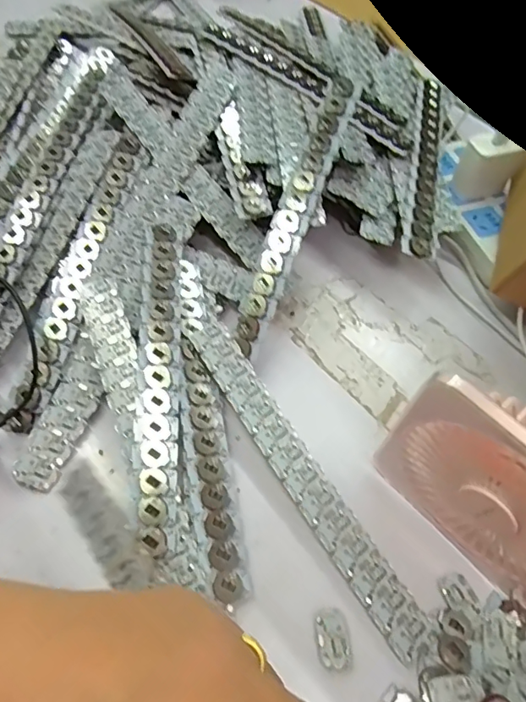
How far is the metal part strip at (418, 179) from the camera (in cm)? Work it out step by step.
Opposite edges: (427, 78), (416, 257)
Physical size ≈ 16.7 cm
Apparent size = √((427 − 416)² + (257 − 78)²) = 179 px
Focal length ≈ 490 px
Depth = focal length × physical size / apparent size = 490 × 16.7 / 179 = 45.7 cm
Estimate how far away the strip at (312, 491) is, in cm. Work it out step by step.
Opposite edges: (203, 327), (420, 650)
Physical size ≈ 26.5 cm
Apparent size = √((420 − 203)² + (650 − 327)²) = 389 px
Depth = focal length × physical size / apparent size = 490 × 26.5 / 389 = 33.4 cm
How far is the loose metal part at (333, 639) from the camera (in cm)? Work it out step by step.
Opposite edges: (328, 607), (337, 672)
Physical size ≈ 3.8 cm
Apparent size = √((337 − 328)² + (672 − 607)²) = 66 px
Depth = focal length × physical size / apparent size = 490 × 3.8 / 66 = 28.2 cm
